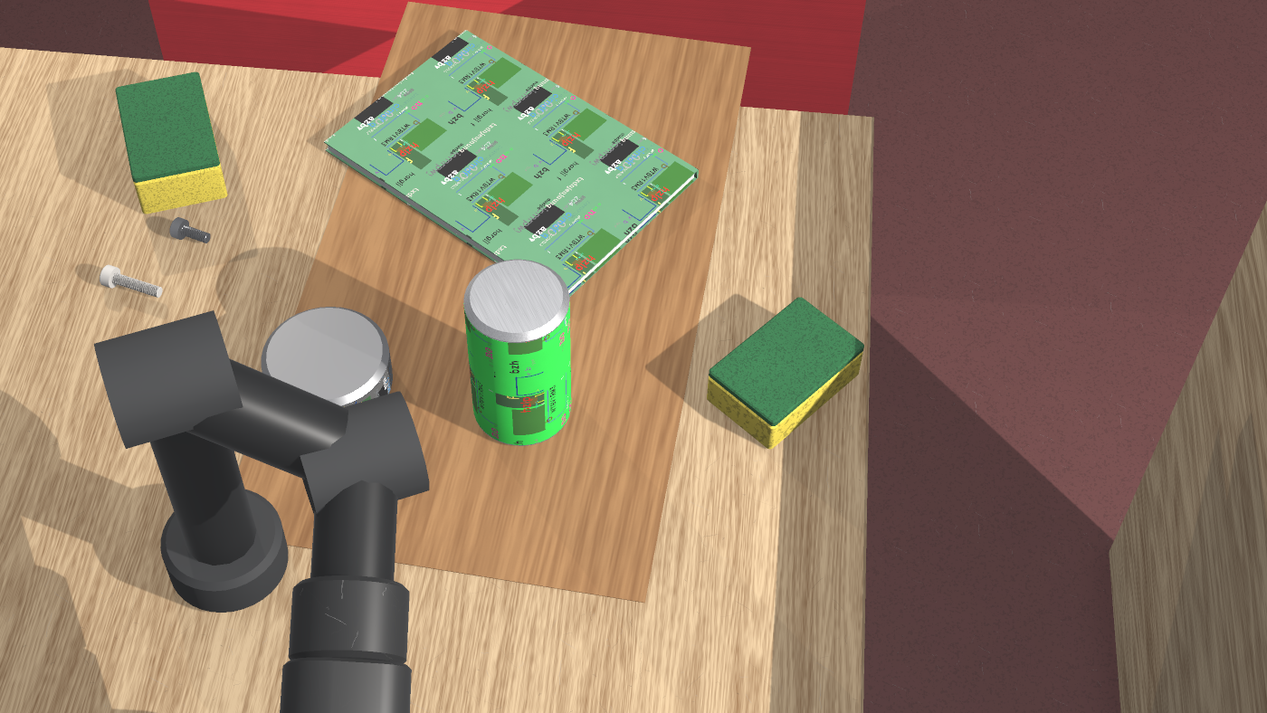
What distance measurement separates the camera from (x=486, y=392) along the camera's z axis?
1161mm

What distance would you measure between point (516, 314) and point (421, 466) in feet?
0.597

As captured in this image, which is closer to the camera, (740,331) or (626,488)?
(626,488)

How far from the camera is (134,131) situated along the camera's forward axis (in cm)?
131.2

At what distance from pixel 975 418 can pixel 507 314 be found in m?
0.982

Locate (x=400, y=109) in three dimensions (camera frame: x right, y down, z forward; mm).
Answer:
(-177, -187, 1373)

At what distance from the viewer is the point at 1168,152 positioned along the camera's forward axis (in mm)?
2226

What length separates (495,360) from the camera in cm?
112.6

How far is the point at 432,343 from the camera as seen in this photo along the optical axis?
4.110 ft

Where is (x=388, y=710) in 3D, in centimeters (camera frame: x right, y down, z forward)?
(-12.5, 18.0, 91.9)

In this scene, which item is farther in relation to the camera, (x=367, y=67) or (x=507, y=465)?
(x=367, y=67)

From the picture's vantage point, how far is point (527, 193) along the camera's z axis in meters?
1.324

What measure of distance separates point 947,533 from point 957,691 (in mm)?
182

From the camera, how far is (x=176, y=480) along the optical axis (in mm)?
1030

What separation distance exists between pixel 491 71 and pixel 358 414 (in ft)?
1.665

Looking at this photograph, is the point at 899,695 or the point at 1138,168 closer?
the point at 899,695

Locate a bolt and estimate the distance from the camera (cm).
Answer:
(115, 278), 126.9 cm

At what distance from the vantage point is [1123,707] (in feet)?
5.791
